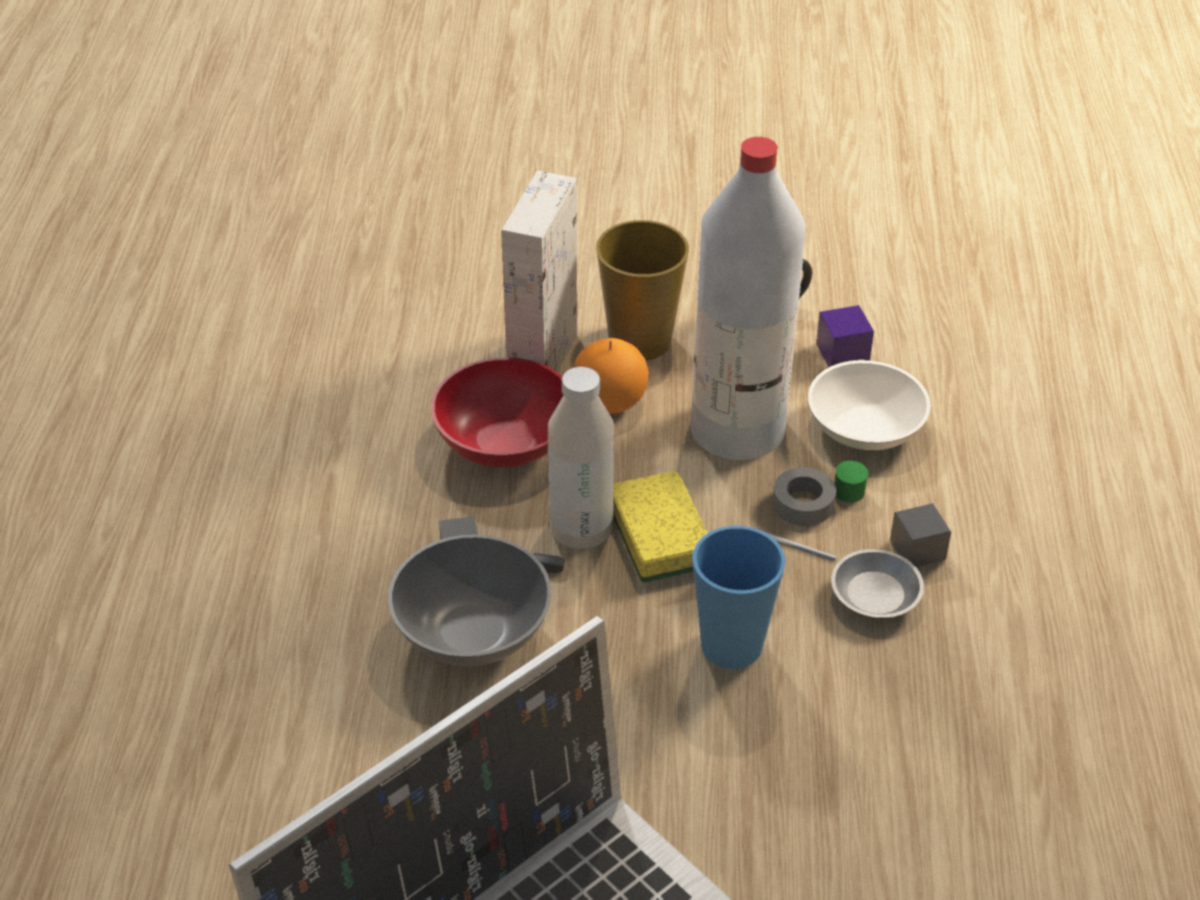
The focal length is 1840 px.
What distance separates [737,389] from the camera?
1.624 meters

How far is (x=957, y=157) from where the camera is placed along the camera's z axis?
2033mm

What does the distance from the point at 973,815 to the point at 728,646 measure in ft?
0.758

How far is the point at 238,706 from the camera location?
1.473 m

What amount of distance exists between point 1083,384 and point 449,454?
0.607 metres

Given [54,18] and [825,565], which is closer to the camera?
[825,565]

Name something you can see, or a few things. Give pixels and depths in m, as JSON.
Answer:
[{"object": "bowl", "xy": [877, 583], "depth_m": 1.567}]

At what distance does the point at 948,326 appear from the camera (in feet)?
5.977

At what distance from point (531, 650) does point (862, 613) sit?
0.275 metres

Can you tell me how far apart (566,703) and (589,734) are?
0.048 meters

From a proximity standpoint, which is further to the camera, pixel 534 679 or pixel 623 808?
pixel 623 808

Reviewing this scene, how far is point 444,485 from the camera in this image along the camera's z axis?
165.7cm

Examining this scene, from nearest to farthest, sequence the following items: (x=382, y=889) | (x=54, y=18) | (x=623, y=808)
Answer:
(x=382, y=889) → (x=623, y=808) → (x=54, y=18)

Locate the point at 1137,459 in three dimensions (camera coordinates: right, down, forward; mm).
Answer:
(491, 9, 1685)

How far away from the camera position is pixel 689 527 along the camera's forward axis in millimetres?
1583

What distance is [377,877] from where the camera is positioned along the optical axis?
48.53 inches

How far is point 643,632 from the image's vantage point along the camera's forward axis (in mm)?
1532

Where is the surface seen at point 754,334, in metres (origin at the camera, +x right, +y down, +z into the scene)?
(0.132, -0.099, 1.580)
